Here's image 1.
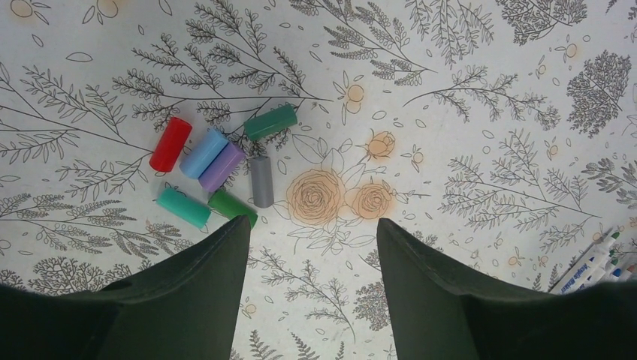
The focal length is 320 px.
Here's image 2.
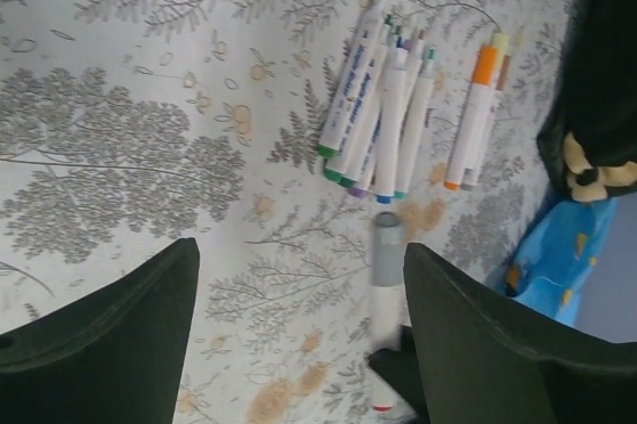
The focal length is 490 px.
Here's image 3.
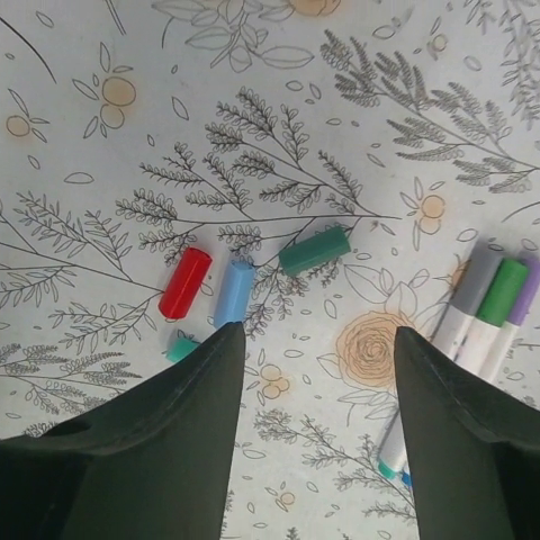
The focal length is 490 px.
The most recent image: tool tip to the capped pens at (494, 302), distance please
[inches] 4in
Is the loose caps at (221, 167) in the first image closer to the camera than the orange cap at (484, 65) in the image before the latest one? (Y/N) Y
